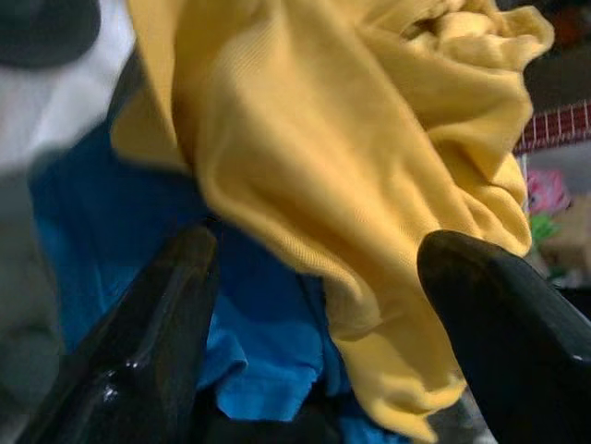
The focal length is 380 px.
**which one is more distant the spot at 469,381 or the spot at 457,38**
the spot at 457,38

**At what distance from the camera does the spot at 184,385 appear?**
roughly 0.075m

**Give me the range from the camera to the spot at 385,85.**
roughly 0.124m

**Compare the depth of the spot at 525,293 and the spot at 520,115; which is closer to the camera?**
the spot at 525,293

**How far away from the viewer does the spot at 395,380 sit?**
roughly 0.176m

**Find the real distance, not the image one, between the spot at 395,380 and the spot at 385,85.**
roughly 0.131m

